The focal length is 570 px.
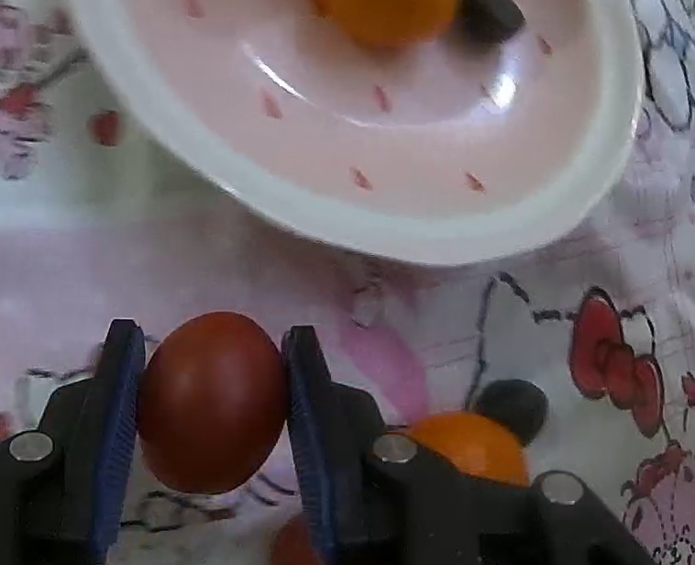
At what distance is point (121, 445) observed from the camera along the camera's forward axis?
0.087 metres

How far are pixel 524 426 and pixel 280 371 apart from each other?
0.091 m

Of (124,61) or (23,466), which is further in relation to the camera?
(124,61)

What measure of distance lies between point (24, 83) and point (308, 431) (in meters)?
0.119

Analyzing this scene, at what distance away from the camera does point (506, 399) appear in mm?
166

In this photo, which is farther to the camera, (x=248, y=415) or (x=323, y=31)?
(x=323, y=31)

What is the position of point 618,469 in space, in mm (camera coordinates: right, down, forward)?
(98, 67, 176)

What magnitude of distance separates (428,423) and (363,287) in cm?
4.3

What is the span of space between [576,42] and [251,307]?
0.151 meters

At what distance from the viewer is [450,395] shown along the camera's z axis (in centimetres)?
16.9

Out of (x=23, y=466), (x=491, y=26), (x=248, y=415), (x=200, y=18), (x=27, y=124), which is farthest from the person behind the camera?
(x=491, y=26)

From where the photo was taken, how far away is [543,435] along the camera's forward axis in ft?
0.574

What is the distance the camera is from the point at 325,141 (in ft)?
0.518

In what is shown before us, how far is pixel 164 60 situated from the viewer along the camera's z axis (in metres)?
0.136

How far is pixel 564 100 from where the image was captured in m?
0.182

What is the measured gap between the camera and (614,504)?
17.2 cm

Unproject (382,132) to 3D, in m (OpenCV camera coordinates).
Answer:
(0.012, -0.044, 0.167)

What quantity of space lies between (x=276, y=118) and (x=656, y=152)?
0.150m

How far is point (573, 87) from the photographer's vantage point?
0.600ft

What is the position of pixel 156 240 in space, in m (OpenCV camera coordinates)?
(-0.050, -0.011, 0.143)

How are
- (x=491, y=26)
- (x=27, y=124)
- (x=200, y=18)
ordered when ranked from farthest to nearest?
(x=491, y=26)
(x=200, y=18)
(x=27, y=124)

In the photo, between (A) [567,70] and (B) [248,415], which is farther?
(A) [567,70]

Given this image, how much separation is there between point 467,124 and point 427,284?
5.4 centimetres
